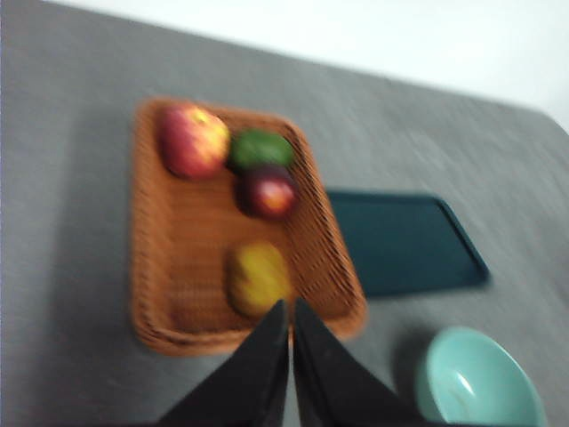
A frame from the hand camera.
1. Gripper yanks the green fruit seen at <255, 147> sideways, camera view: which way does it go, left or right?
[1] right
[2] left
1
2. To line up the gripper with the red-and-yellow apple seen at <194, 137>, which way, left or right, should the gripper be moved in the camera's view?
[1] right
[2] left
2
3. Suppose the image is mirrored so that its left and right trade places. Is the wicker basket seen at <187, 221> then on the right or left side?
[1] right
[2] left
1
